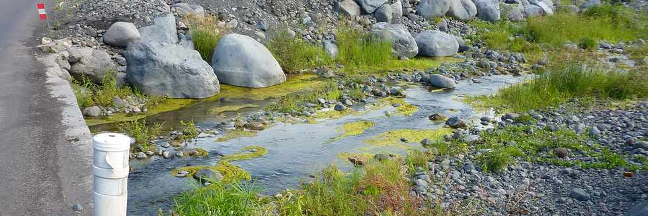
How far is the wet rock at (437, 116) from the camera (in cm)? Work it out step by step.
Opposite edges: (428, 117), (446, 117)
Real size ≈ 28.4 cm
Size in pixels = 446 - 428 = 18 px
Focal length ≈ 560 px
Depth = focal length · real size / size in pixels = 560 · 28.4 / 18 = 883.6 cm
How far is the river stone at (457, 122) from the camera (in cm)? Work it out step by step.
Opposite edges: (445, 123), (465, 122)
Real size ≈ 28.6 cm
Size in pixels = √((465 - 445)² + (123 - 122)²) = 20 px
Depth = focal length · real size / size in pixels = 560 · 28.6 / 20 = 800.8 cm
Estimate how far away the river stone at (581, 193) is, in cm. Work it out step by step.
Opposite edges: (570, 190), (590, 198)
Real size ≈ 19.9 cm
Size in pixels = √((590 - 570)² + (198 - 190)²) = 22 px
Depth = focal length · real size / size in pixels = 560 · 19.9 / 22 = 506.5 cm
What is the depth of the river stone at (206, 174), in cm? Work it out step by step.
Opposite edges: (193, 174), (223, 177)
Real size ≈ 31.2 cm
Size in pixels = √((223 - 193)² + (177 - 174)²) = 30 px
Depth = focal length · real size / size in pixels = 560 · 31.2 / 30 = 582.4 cm
